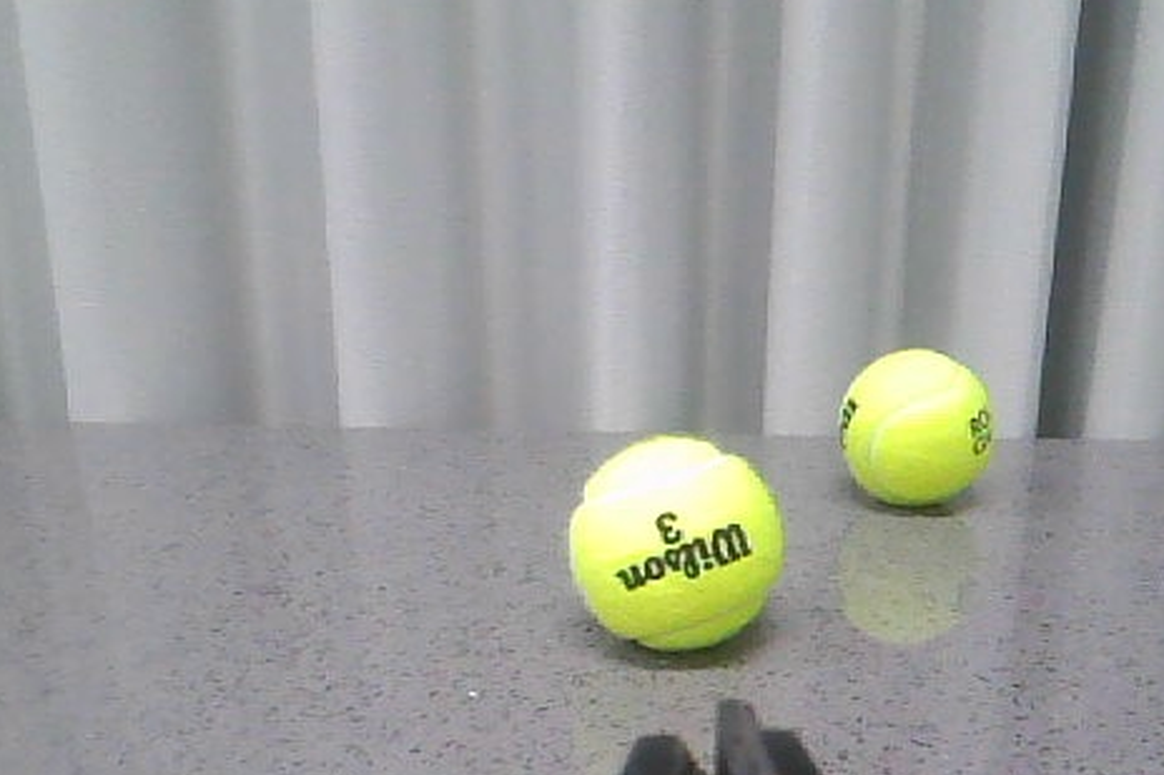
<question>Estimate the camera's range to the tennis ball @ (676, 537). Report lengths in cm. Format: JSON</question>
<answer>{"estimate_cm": 36.5}</answer>
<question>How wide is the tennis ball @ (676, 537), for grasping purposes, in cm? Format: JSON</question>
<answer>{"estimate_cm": 6.6}</answer>
